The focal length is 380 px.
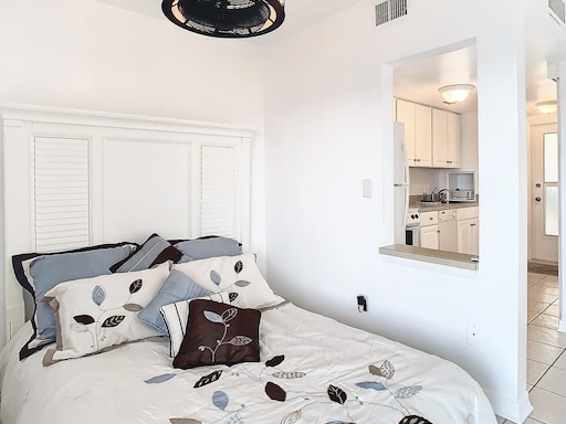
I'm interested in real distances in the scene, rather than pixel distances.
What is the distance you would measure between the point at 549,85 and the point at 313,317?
3.69m

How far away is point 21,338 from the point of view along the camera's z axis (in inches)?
85.4

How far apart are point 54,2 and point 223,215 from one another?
183 centimetres

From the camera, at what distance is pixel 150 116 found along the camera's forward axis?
9.24ft

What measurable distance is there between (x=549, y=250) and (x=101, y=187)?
5.78m

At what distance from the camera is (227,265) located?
243cm

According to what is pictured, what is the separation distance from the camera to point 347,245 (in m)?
2.79

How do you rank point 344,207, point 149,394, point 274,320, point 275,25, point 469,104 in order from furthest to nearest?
point 469,104
point 344,207
point 274,320
point 275,25
point 149,394

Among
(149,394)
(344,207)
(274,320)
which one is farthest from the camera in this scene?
(344,207)

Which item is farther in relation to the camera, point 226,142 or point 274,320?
point 226,142

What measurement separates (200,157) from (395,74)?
1.99 m

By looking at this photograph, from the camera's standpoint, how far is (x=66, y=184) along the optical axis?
251 cm

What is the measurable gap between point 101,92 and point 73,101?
7.4 inches

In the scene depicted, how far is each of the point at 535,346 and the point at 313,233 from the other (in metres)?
1.87

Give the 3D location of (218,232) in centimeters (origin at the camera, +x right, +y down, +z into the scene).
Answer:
(-52, 16, 320)

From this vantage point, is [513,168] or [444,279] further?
[444,279]

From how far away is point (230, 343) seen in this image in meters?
1.81

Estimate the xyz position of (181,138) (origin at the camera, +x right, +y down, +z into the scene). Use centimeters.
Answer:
(-76, -56, 294)

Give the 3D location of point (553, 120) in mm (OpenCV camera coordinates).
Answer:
(3835, -1293, 5129)

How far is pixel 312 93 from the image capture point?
2.98m

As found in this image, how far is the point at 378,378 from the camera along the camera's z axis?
153 centimetres

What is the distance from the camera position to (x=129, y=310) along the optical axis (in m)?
2.04

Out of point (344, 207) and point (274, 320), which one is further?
point (344, 207)
